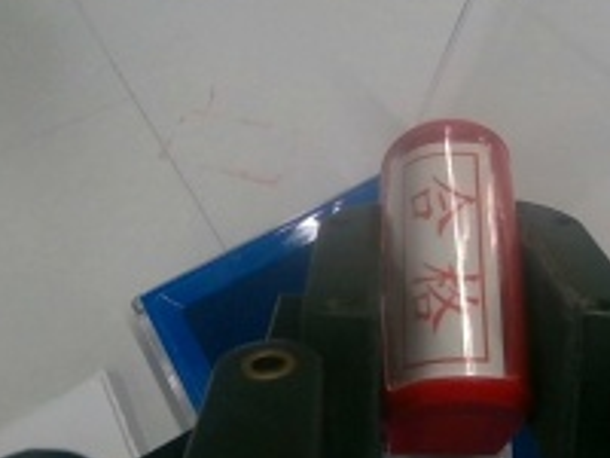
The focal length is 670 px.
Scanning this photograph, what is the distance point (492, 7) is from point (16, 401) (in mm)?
160

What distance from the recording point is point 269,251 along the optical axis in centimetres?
18.1

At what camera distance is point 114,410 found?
17.4 cm

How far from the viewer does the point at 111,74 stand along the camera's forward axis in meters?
0.253

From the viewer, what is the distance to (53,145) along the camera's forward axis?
23.5cm

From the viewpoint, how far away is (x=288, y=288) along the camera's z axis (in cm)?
17.5

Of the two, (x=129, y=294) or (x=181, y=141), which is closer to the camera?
(x=129, y=294)

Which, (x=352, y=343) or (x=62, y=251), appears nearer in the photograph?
(x=352, y=343)

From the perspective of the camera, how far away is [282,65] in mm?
247

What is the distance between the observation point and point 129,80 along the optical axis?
0.250 metres

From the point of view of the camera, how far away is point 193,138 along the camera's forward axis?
0.230 meters

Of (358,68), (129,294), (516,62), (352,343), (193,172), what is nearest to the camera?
(352,343)

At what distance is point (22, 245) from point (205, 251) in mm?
56

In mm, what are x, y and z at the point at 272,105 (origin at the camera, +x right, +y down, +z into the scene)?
(-11, -43, 236)

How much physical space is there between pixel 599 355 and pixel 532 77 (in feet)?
0.390

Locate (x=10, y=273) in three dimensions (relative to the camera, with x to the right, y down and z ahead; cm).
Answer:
(-8.6, 1.3, 20.7)

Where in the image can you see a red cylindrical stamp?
[452, 270]
